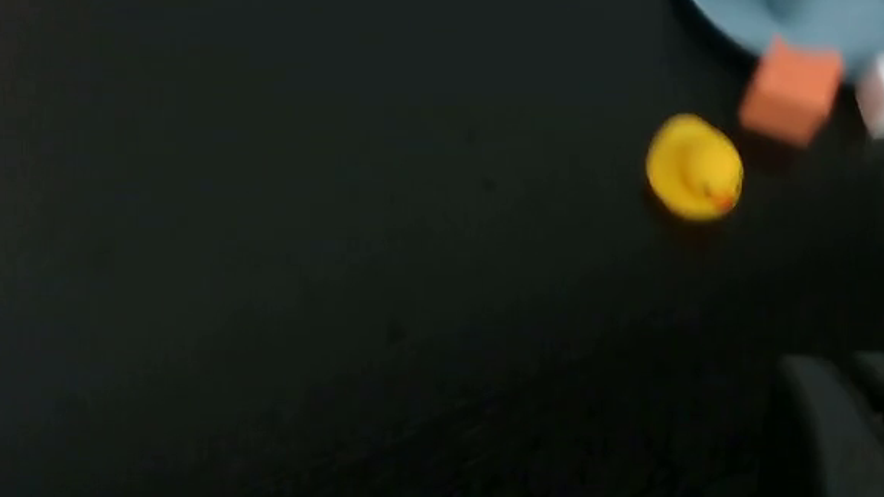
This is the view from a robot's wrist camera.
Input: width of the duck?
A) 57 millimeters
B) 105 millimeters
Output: A) 57 millimeters
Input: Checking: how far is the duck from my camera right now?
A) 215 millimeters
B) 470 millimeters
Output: B) 470 millimeters
